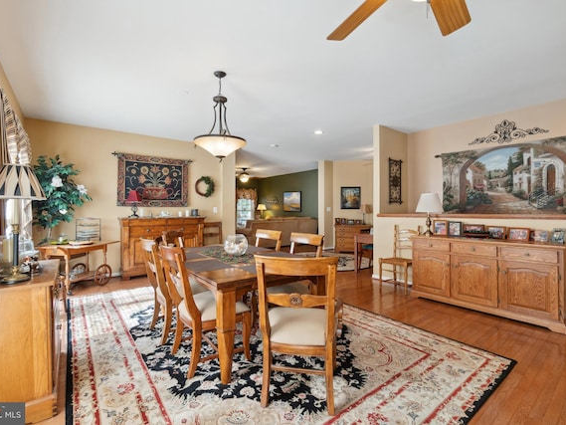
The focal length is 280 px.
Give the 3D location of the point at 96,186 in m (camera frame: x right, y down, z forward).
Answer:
(-3.21, -0.45, 4.77)

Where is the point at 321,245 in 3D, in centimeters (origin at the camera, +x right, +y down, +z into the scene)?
(36, 31, 265)

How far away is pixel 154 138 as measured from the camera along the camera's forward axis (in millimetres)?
5315

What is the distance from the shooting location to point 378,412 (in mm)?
1688

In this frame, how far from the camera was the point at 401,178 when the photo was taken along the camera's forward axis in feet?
16.9

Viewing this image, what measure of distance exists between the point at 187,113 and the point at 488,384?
4384mm

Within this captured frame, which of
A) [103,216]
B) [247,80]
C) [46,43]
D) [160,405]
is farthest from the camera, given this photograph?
[103,216]

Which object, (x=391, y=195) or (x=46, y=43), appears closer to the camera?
(x=46, y=43)

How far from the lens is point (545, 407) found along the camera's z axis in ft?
5.80

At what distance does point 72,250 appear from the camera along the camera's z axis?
3.70 m

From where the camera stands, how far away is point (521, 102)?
3.79 metres

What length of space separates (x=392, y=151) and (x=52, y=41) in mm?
4683

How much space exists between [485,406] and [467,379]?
0.28 metres

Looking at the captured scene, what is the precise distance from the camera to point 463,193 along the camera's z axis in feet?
14.9

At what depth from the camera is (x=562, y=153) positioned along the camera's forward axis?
146 inches

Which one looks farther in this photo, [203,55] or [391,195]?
[391,195]

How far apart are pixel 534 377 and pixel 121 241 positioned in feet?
16.9

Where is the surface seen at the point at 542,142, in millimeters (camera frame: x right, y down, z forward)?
(3422, -921, 3844)

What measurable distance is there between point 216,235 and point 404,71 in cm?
448

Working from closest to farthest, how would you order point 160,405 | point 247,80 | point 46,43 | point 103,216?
point 160,405, point 46,43, point 247,80, point 103,216

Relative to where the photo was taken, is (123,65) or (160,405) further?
(123,65)

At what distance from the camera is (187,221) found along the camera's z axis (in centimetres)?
520

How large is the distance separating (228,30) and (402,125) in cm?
354
